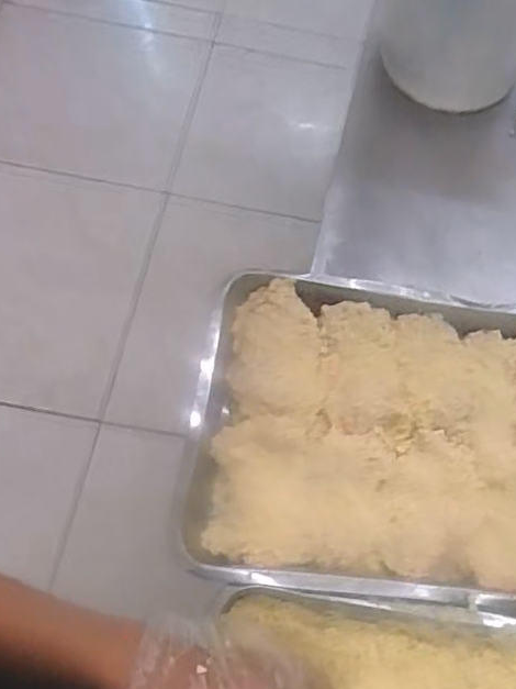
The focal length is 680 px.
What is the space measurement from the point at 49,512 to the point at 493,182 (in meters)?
1.138

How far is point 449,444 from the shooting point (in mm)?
566

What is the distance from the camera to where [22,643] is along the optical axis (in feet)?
1.351

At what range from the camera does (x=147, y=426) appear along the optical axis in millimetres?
1522

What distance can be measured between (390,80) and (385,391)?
400mm

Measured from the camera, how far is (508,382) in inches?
23.39

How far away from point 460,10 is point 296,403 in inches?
19.10

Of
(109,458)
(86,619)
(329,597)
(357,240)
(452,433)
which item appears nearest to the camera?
(86,619)

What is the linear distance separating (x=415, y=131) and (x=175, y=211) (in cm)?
112.9

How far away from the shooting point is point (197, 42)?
2.096 meters

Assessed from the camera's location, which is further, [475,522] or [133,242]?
[133,242]

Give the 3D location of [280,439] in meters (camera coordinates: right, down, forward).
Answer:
(0.021, 0.081, 0.569)

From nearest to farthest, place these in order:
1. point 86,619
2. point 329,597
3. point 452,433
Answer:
1. point 86,619
2. point 329,597
3. point 452,433

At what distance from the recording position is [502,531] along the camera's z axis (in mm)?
532

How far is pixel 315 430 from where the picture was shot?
22.99 inches

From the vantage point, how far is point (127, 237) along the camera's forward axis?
188.6 centimetres

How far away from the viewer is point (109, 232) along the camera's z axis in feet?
6.227

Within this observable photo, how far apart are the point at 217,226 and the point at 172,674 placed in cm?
148.2

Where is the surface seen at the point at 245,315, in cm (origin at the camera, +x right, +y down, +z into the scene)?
(-0.8, -2.4, 63.3)

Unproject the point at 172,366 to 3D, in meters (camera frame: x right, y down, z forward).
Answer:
(-0.183, 0.057, 1.572)

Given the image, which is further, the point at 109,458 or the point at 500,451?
the point at 109,458

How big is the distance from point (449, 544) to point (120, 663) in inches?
10.63
